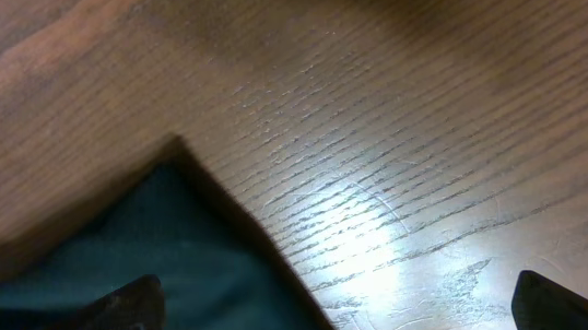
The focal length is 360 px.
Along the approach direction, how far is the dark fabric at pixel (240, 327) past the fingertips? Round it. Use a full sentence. The approach depth from the fingertips to the dark fabric at pixel (240, 327) is about 8 centimeters.
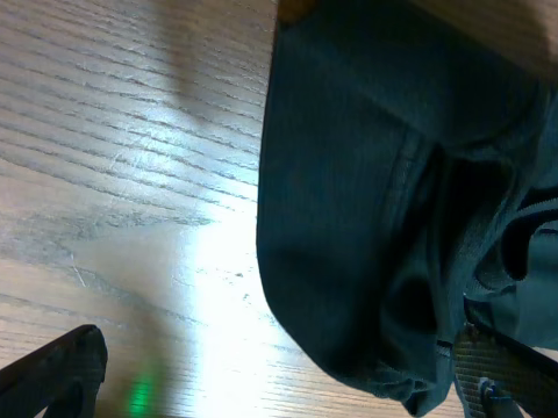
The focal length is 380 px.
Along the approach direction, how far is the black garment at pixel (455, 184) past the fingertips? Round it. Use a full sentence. The approach depth from the fingertips to the black garment at pixel (455, 184) is about 9 centimeters.
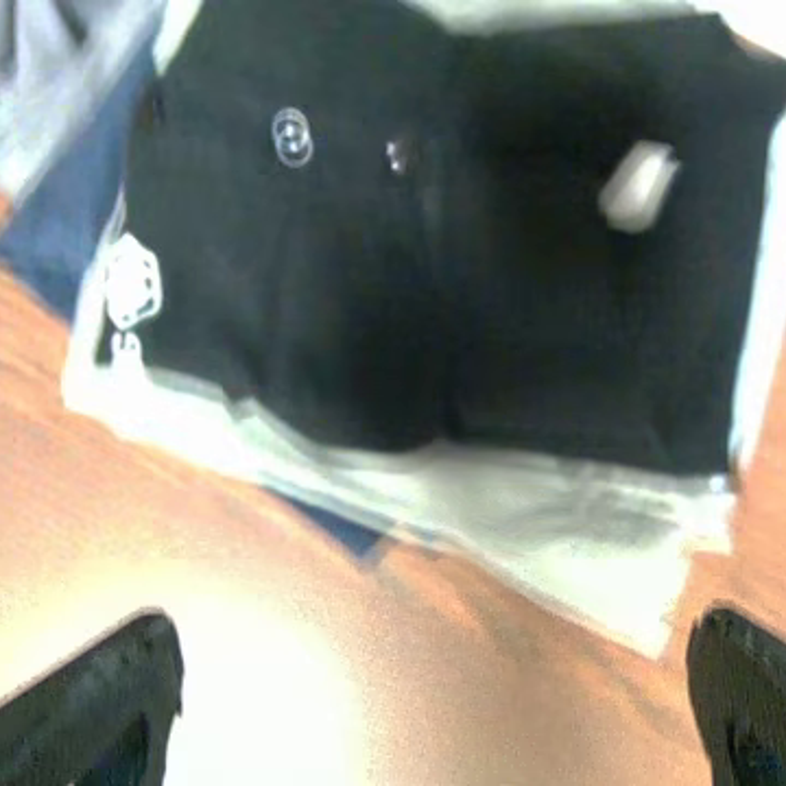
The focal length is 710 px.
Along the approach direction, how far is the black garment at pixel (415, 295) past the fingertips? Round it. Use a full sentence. The approach depth from the fingertips to the black garment at pixel (415, 295) is about 16 centimeters.
